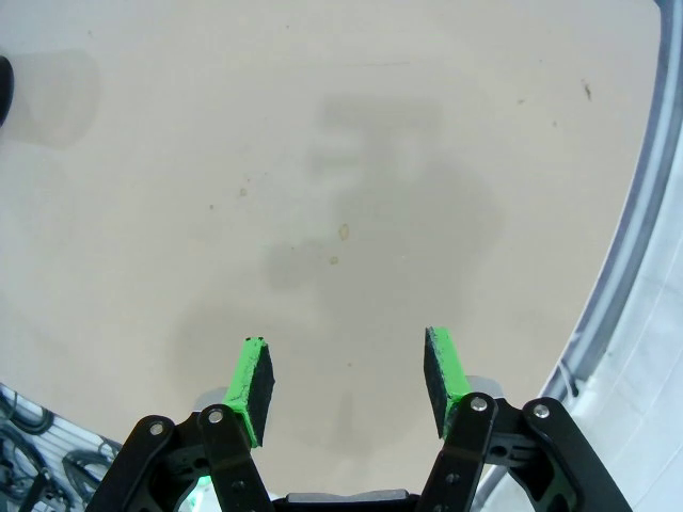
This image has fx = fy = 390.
Less than 10 centimeters between the lens and the spot at pixel (136, 225)? Return a boolean.
Answer:
false
Please tell me the depth of the spot at pixel (285, 178) as seen from the camera. Give it in cm. Tell me briefly.
Answer:
Around 26.8 centimeters.
At what distance from the camera does the spot at pixel (298, 448) appear? Give it in cm. Tell me briefly.
Answer:
That's 34.1 centimeters.
How distant is the spot at pixel (298, 448) from the spot at pixel (348, 212)? Give it in cm. Tell me briefly.
Answer:
Approximately 22.8 centimeters.
Find the depth of the spot at pixel (620, 447). Give it in cm. Tell me briefly.
Answer:
Roughly 77.8 centimeters.
What is the distance between the camera and the spot at pixel (647, 86)? Give it in cm. Tell me briefly.
Answer:
Close to 24.7 centimeters.
What depth would a depth sensor at the camera report for the spot at pixel (348, 212)? Give it in cm. Tell me briefly.
Answer:
Around 27.7 centimeters.
